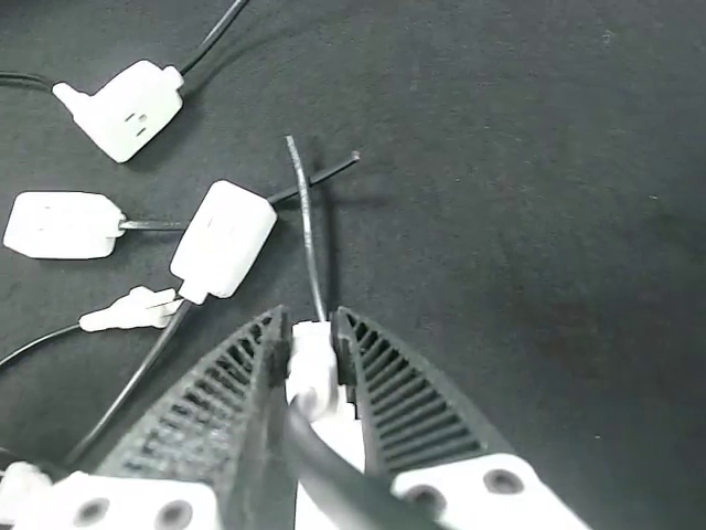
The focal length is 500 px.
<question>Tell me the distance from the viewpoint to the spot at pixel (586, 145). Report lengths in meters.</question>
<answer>0.236 m.</answer>
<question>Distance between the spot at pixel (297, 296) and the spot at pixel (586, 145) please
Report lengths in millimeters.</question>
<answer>Somewhere around 153 mm.</answer>
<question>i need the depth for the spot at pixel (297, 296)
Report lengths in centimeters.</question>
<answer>About 23.4 cm.</answer>
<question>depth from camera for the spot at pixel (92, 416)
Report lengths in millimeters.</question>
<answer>It's about 231 mm away.</answer>
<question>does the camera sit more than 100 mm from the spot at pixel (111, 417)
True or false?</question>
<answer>True.</answer>
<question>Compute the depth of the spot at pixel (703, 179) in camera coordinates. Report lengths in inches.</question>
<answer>The spot at pixel (703, 179) sits about 8.7 in away.</answer>
